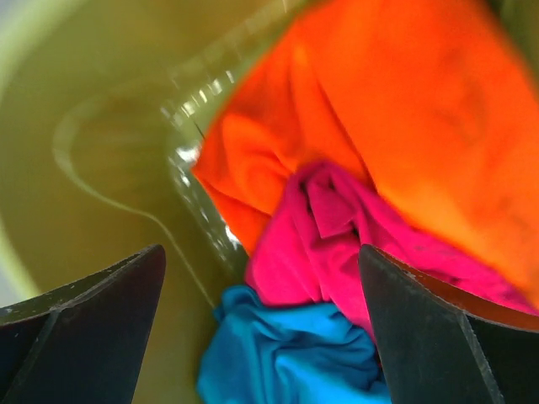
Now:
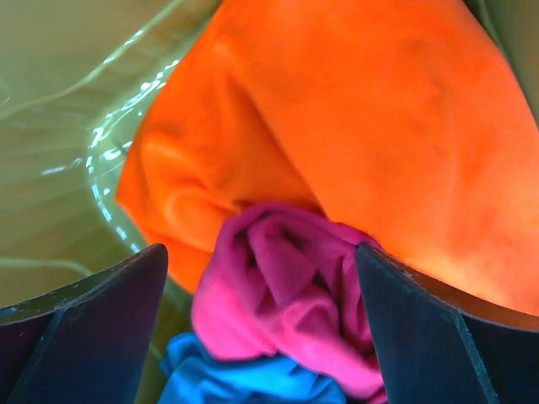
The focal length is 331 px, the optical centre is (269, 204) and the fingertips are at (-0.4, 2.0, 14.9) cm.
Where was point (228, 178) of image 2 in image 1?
[295, 148]
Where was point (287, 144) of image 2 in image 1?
[347, 120]
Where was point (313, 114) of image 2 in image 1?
[368, 100]
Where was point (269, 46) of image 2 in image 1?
[336, 48]
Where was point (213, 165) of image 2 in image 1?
[283, 137]
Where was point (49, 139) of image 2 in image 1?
[140, 118]
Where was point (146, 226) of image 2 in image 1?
[217, 191]
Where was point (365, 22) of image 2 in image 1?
[414, 33]
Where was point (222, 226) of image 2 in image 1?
[287, 183]
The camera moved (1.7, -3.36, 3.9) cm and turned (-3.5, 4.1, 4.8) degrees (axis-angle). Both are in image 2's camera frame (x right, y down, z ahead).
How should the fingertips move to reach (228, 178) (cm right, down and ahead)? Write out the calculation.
Match in image 1: (295, 148)
Lens distortion: small
Corrected for the turn = (295, 148) rotated by (3.5, -4.1, -4.8) degrees = (266, 126)
Parallax in y = 126 - 178 = -52 px
Pixels from centre = 126 - 204 = -78 px
Depth = (focal length * move down - pixels from centre * move ahead) / parallax = (331 * (-3.36) - (-78) * 3.9) / (-52) = (-1112.16 - (-304.2)) / (-52) = -807.96 / (-52) = 15.5 cm
Right of the camera = (x - centre x) * depth / focal length = (228 - 269) * 15.5 / 331 = -1.9 cm
Down from the camera = (y - centre y) * depth / focal length = (178 - 204) * 15.5 / 331 = -1.2 cm
From the fingertips = (right, down, depth) - fingertips = (-1.9, -1.2, 15.5) - (-0.4, 2.0, 14.9) = (-1.5, -3.2, 0.6) cm
Between the fingers? no
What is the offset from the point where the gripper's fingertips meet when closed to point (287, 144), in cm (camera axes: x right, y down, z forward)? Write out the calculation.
Match in image 1: (347, 120)
Lens distortion: small
Corrected for the turn = (347, 120) rotated by (3.5, -4.1, -4.8) degrees = (315, 94)
Parallax in y = 94 - 144 = -50 px
Pixels from centre = 94 - 204 = -110 px
Depth = (focal length * move down - pixels from centre * move ahead) / parallax = (331 * (-3.36) - (-110) * 3.9) / (-50) = (-1112.16 - (-429)) / (-50) = -683.16 / (-50) = 13.7 cm
Right of the camera = (x - centre x) * depth / focal length = (287 - 269) * 13.7 / 331 = 0.7 cm
Down from the camera = (y - centre y) * depth / focal length = (144 - 204) * 13.7 / 331 = -2.5 cm
From the fingertips = (right, down, depth) - fingertips = (0.7, -2.5, 13.7) - (-0.4, 2.0, 14.9) = (1.1, -4.5, -1.2) cm
Between the fingers? no
